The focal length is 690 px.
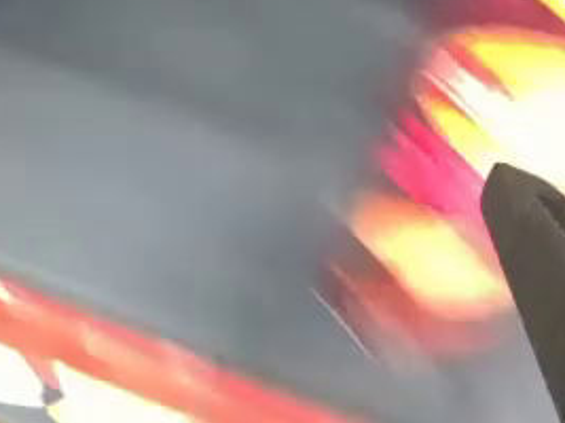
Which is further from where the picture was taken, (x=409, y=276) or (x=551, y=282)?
(x=409, y=276)

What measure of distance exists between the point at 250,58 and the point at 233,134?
62mm

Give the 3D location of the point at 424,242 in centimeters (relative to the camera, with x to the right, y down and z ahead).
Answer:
(4.9, 1.1, 26.1)

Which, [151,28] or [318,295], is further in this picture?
[151,28]

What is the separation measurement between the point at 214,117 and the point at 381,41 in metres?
0.13

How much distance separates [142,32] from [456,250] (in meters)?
0.25

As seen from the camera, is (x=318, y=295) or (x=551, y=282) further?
(x=318, y=295)

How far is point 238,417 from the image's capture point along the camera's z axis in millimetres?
320

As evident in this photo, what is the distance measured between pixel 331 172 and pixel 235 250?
0.07m

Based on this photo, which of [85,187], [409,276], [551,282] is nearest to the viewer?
[551,282]

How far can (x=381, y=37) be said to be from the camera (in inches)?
17.91

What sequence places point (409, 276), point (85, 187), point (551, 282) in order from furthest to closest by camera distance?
point (85, 187)
point (409, 276)
point (551, 282)

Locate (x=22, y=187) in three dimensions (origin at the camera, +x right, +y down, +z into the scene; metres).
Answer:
(-0.136, -0.012, 0.346)

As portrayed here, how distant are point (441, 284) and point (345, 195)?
0.10 meters

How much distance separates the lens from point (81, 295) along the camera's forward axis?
1.051 feet

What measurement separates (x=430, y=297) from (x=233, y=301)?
9.0 cm

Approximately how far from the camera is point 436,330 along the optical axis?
345 millimetres

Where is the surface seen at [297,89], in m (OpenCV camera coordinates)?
(0.007, -0.072, 0.419)

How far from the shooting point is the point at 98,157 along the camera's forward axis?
14.41 inches

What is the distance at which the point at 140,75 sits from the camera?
40.5cm

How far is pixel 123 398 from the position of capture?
0.33 m

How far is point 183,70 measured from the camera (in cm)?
41.2

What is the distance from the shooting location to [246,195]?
371 mm
